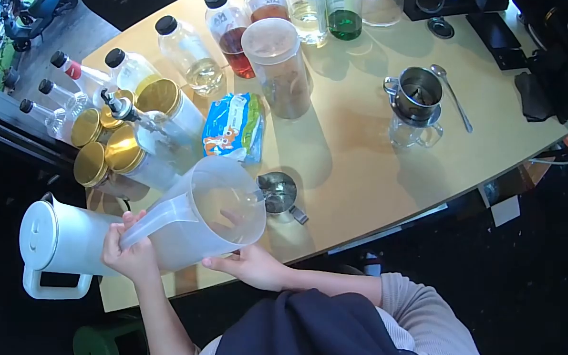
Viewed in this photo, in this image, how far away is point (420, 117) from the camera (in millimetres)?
449

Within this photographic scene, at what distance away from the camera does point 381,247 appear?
1.390 m

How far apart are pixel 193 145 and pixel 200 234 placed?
0.910 feet

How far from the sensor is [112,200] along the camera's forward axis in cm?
63.4

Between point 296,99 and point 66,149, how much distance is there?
0.554 m

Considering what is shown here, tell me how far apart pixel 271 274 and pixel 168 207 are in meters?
0.170

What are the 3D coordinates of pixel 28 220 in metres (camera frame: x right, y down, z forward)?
(-0.461, 0.069, 0.378)

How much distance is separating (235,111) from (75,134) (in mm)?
345

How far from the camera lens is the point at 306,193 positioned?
556 millimetres

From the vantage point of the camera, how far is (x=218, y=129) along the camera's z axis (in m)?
0.564

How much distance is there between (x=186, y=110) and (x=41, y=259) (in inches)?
14.96

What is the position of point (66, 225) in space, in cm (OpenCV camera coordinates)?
(-36.1, 7.5, 38.8)

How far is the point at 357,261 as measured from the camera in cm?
141.4

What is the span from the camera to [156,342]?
37.3 centimetres

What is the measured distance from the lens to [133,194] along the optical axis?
0.610m

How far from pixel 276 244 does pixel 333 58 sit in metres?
0.433

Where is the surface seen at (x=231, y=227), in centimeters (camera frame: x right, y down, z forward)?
(-8.1, 7.6, 44.2)

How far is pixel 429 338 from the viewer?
10.75 inches
